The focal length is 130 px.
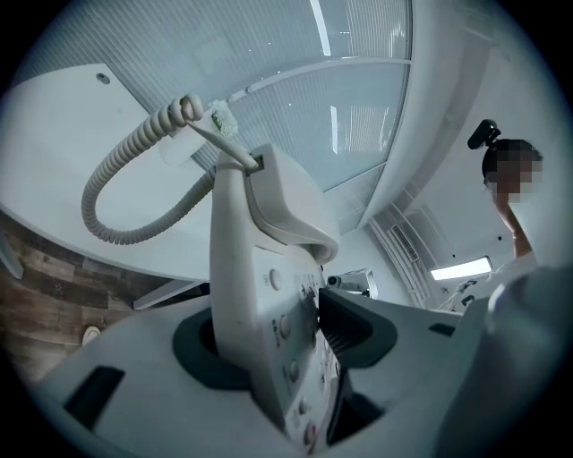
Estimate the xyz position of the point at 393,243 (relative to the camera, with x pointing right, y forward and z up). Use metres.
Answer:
(2.807, 3.018, -0.427)

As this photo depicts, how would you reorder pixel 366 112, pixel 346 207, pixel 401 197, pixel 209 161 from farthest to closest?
pixel 401 197 > pixel 346 207 > pixel 366 112 > pixel 209 161

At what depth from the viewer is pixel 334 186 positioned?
1.400 m

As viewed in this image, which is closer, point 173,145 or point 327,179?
point 173,145

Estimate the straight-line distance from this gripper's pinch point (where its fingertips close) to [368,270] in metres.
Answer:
0.196

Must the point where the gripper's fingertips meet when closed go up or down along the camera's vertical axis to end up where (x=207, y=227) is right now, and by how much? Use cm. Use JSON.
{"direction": "up", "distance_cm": 5.3}

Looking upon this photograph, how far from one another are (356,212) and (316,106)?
2247 millimetres

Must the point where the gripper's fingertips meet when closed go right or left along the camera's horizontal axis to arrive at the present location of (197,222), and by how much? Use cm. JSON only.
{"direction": "left", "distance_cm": 34.2}

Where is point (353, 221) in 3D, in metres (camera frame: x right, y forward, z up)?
(1.510, 2.905, 0.143)

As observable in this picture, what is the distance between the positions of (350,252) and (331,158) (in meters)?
3.072

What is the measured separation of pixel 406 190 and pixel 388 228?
3.818ft

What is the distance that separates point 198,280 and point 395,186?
3.188 m

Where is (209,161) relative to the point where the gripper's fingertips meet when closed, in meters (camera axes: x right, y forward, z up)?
(-0.437, 0.539, 0.423)

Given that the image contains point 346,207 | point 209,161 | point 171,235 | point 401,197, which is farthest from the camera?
point 401,197

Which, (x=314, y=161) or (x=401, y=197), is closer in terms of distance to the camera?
(x=314, y=161)

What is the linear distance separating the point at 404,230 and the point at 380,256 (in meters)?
0.998

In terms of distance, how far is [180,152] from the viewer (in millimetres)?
365

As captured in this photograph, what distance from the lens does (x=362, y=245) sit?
3548 millimetres

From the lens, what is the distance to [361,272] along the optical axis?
0.229m

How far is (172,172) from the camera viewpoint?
0.403m

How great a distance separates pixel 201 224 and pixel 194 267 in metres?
0.191

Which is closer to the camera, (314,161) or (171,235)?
(171,235)

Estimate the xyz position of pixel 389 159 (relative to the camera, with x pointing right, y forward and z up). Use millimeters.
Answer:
(1258, 1332, 842)

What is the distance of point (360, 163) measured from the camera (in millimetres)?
1234

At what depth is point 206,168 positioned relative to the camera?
0.666 meters

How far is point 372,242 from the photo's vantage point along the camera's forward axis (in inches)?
140.43

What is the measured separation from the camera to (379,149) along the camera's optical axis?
1156 mm
